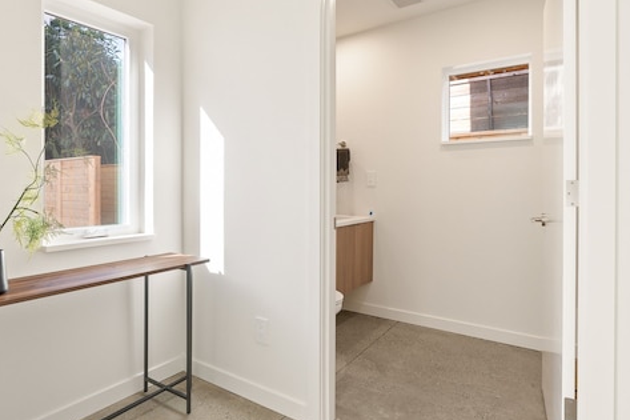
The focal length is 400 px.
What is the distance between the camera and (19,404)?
1.72 metres

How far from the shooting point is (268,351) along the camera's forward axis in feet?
7.13

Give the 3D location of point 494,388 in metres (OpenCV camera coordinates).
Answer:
(1.00, 1.00, 2.48)

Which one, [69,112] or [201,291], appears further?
[201,291]

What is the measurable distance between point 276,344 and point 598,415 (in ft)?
4.33

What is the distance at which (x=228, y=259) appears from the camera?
7.52 ft

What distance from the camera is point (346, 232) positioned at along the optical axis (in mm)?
3243

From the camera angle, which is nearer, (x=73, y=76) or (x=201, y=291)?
(x=73, y=76)

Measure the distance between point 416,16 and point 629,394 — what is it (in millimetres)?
2911

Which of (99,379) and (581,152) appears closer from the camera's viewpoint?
(581,152)

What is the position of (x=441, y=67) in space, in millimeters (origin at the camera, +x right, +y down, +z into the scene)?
(990, -1139, 3274)

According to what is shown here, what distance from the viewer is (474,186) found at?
321 centimetres

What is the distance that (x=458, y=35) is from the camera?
3199mm

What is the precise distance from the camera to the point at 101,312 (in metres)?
2.06

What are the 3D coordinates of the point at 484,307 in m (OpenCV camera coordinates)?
(1.25, 0.72, 3.23)

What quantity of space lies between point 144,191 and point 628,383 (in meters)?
2.24

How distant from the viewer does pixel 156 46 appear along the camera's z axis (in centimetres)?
224

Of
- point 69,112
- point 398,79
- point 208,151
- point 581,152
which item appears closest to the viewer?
point 581,152

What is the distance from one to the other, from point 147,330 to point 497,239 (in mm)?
2502

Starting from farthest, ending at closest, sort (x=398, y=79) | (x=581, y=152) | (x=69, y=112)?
1. (x=398, y=79)
2. (x=69, y=112)
3. (x=581, y=152)

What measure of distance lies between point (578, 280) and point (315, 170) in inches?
42.1

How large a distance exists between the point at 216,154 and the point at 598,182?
1.74 m

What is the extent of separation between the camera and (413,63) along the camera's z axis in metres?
3.39
